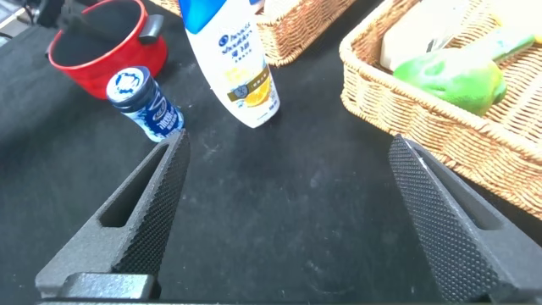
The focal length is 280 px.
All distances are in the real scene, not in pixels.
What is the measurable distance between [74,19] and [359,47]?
1.162ft

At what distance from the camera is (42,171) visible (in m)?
0.36

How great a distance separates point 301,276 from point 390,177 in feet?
0.39

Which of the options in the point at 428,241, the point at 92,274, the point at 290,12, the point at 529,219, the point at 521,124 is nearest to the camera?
the point at 92,274

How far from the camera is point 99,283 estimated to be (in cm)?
6.4

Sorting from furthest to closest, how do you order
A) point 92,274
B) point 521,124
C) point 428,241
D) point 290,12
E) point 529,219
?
point 290,12, point 521,124, point 529,219, point 428,241, point 92,274

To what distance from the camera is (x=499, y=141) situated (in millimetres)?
177

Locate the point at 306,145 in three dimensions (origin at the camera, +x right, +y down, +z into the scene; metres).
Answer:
(0.039, -0.010, 0.284)

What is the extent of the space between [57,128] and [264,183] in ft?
1.09

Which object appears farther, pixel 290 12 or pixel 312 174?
pixel 290 12

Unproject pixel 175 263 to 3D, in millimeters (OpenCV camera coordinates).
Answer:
(-88, 102, 258)

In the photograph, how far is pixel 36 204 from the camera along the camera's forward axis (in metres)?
0.34

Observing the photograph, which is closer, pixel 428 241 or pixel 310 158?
pixel 428 241

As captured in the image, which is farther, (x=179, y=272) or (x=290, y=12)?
(x=290, y=12)

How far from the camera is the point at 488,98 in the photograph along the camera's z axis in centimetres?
20.2

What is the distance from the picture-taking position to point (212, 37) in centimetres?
21.1

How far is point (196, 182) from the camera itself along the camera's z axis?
0.960 ft

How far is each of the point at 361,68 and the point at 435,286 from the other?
178mm

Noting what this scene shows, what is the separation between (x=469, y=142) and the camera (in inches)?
8.00

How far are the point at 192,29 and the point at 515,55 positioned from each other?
0.31 metres

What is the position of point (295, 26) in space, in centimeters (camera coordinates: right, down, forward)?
(3.0, -14.9, 31.8)

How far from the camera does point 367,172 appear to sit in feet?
0.84
